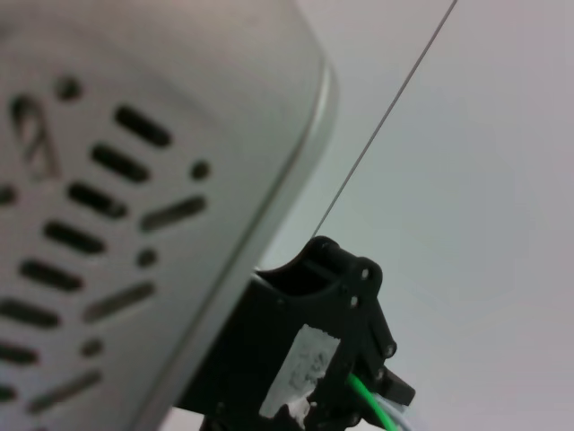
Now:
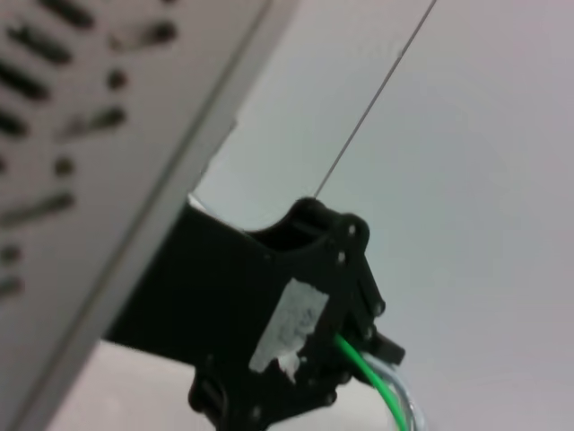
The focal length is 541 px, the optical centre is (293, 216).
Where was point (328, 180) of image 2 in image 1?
[344, 189]
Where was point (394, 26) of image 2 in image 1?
[410, 35]
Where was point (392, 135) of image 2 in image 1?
[409, 144]
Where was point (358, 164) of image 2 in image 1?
[374, 174]
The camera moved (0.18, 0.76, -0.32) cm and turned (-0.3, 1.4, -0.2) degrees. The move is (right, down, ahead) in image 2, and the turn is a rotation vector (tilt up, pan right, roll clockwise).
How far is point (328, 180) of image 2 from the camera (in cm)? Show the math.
In image 1: (344, 189)
Lens distortion: small
Without the rotation = (344, 189) rotated by (0.3, -1.4, 0.2) degrees = (331, 186)
Parallax in y = 186 - 180 = 6 px, too small to triangulate
Estimated depth: about 54.4 cm
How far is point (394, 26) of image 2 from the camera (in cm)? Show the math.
In image 1: (410, 35)
Lens distortion: small
Without the rotation = (410, 35) rotated by (0.3, -1.4, 0.2) degrees = (397, 33)
Parallax in y = 33 - 26 = 7 px, too small to triangulate
Estimated depth: about 50.4 cm
